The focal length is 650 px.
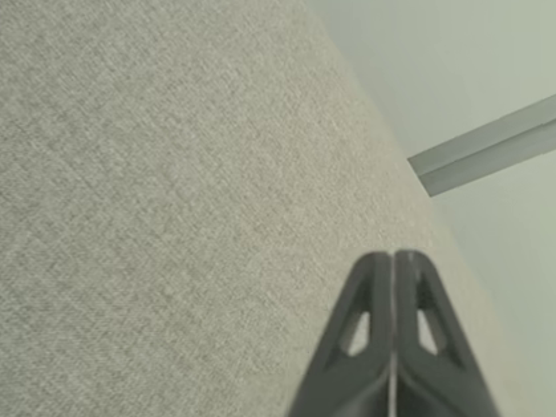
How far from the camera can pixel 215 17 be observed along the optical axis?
0.30m

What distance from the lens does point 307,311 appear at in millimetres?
272

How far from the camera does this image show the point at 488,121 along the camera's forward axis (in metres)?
0.76

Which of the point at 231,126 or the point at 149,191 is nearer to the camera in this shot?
the point at 149,191

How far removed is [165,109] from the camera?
0.25 meters

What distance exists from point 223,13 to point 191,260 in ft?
0.44

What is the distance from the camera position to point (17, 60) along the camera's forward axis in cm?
20.1

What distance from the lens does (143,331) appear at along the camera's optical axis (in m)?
0.20

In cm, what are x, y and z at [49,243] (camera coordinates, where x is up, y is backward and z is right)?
(-1.0, -18.7, -6.1)

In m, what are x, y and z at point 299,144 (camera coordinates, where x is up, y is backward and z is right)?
(0.031, -0.320, 0.012)

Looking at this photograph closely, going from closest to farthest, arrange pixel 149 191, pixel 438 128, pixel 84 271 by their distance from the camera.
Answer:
pixel 84 271, pixel 149 191, pixel 438 128

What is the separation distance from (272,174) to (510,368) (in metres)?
0.29

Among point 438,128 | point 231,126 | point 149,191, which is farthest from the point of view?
point 438,128

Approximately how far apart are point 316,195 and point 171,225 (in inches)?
4.09

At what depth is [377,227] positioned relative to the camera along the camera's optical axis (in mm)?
359

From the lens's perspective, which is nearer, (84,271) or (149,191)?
(84,271)

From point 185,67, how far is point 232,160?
40 millimetres

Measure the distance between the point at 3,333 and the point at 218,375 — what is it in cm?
7.3

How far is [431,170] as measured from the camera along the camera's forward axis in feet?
2.69

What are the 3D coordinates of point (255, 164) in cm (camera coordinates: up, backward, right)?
(1.8, -28.1, -0.8)

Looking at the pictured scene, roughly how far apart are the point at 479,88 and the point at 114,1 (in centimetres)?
57.8

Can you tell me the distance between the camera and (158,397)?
0.645 ft
